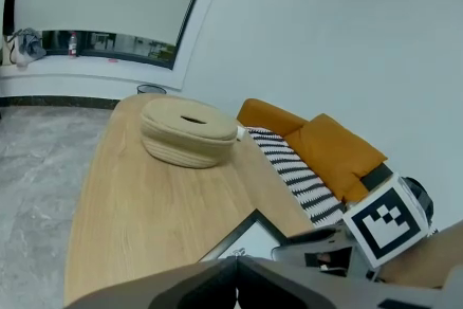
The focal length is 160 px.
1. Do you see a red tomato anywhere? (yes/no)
no
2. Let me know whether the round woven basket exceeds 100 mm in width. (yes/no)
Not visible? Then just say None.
yes
